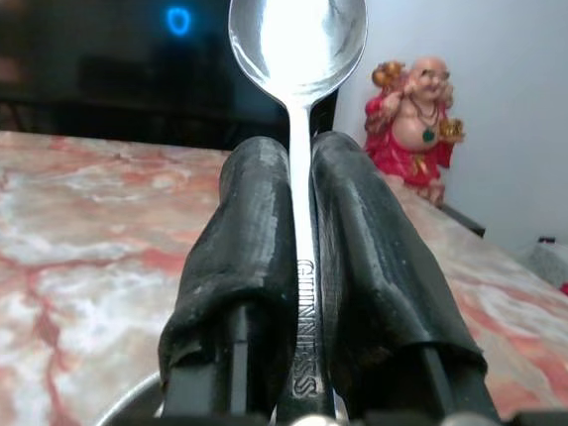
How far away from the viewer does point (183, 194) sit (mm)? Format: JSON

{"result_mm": 621}

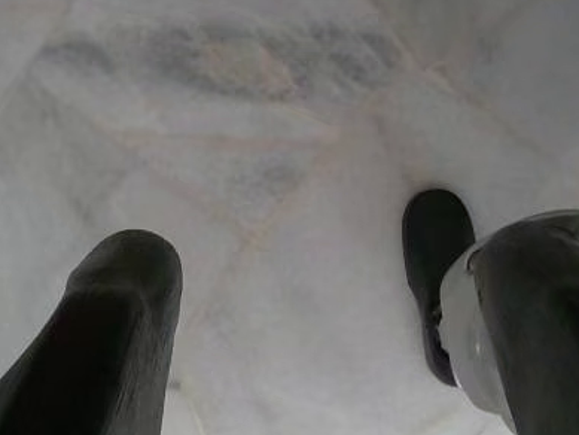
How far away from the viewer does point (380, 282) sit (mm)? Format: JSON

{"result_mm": 612}

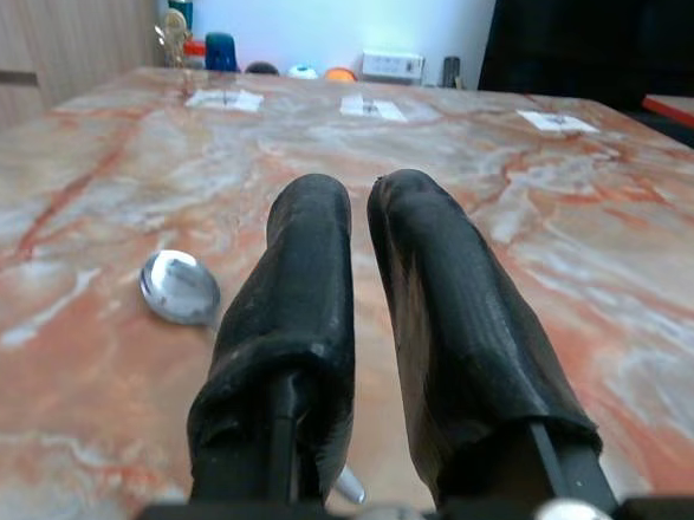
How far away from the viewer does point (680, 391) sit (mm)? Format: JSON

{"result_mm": 253}

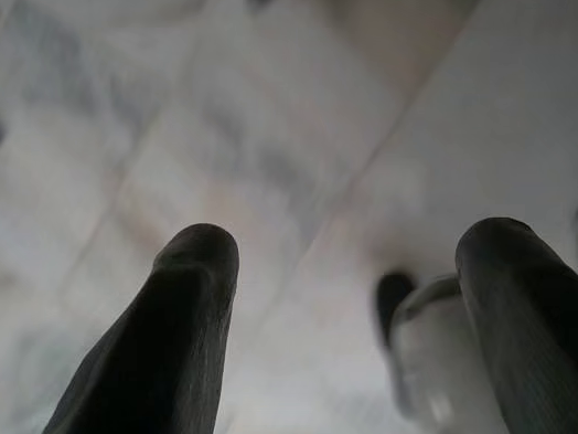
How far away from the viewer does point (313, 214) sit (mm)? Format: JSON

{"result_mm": 603}

